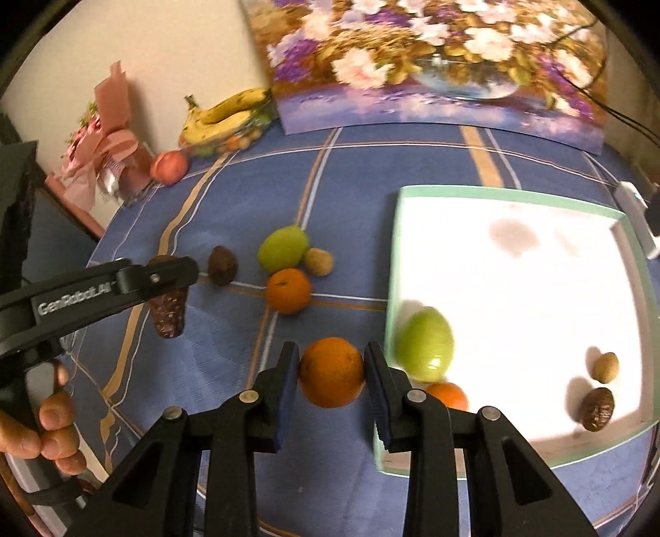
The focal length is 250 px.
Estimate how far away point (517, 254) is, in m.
0.180
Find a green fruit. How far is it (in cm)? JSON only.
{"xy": [425, 343], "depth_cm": 14.3}
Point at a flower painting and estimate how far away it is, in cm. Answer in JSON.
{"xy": [342, 75], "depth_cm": 28.1}
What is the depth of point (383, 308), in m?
0.198
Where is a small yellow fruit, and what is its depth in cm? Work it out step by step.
Position in the image: (319, 262)
Edge pixels: (304, 262), (333, 262)
Apparent size = 333 - 304 = 29 px
Real size ≈ 2.6 cm
Depth = focal length × real size / apparent size = 250 × 2.6 / 29 = 22.4 cm
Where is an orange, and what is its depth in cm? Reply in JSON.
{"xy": [331, 371], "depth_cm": 10.1}
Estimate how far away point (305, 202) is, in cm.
27.8
